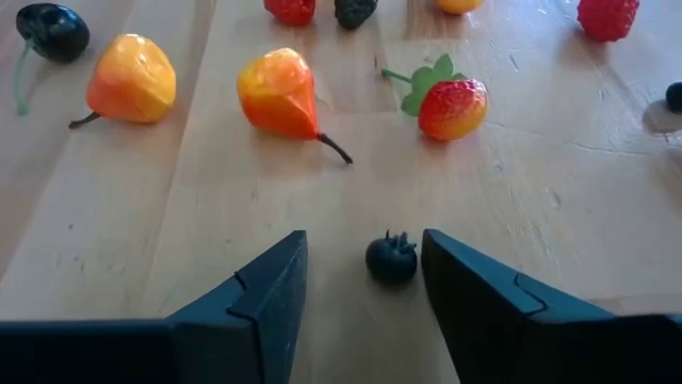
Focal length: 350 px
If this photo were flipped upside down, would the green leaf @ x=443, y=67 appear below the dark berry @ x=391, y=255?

yes

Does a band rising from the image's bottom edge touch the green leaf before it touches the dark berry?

no

